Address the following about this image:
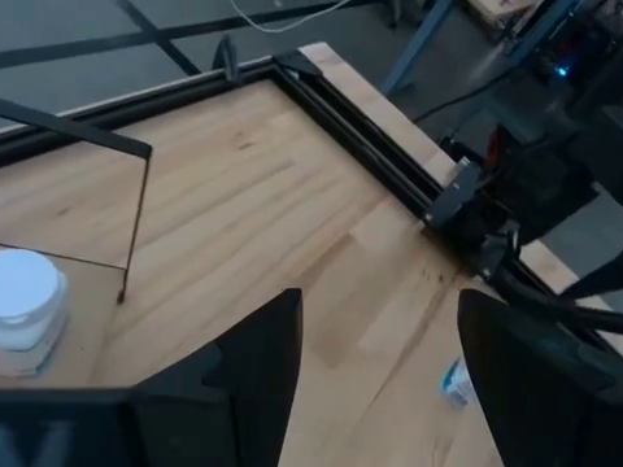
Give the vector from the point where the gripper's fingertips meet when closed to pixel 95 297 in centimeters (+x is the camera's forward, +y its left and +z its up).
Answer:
(21.0, 17.6, -2.7)

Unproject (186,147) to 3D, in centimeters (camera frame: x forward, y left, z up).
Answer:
(49.2, 14.1, 9.8)

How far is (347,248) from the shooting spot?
50.3 centimetres

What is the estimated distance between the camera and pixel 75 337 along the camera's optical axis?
29.8 cm

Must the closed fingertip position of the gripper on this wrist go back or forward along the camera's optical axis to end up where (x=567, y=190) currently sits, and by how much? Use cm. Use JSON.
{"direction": "forward", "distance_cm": 21.4}

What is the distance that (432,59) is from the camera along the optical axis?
2928 millimetres

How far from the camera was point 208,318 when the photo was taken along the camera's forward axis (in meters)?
0.389

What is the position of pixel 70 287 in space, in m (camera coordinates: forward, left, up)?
(0.315, 0.172, -0.039)

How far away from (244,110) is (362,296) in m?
0.292

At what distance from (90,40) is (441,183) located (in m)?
1.683

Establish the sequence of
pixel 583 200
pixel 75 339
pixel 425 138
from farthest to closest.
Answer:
pixel 425 138 → pixel 583 200 → pixel 75 339

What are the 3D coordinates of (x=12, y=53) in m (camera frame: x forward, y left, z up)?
(1.557, 1.040, 0.628)

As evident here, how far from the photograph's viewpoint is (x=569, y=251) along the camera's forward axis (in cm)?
231.4

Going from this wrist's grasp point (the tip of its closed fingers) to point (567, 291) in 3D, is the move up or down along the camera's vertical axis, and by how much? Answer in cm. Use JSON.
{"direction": "down", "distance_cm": 2.4}

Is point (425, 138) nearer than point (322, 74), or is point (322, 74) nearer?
point (322, 74)

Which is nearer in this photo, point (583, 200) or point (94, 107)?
point (583, 200)

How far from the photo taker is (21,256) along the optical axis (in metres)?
0.233

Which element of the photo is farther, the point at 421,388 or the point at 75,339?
the point at 421,388

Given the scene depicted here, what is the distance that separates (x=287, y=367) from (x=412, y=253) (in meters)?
0.477

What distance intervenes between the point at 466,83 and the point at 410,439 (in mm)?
3027

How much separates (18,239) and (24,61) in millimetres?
1545

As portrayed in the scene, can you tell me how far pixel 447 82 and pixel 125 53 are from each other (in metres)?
2.002

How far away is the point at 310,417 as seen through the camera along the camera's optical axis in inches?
14.71

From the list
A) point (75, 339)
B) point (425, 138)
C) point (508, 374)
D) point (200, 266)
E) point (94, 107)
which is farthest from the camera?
point (425, 138)

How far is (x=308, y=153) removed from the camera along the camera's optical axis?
57.1 cm

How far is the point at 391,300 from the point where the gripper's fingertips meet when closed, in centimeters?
38.9

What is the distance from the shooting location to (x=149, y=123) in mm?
489
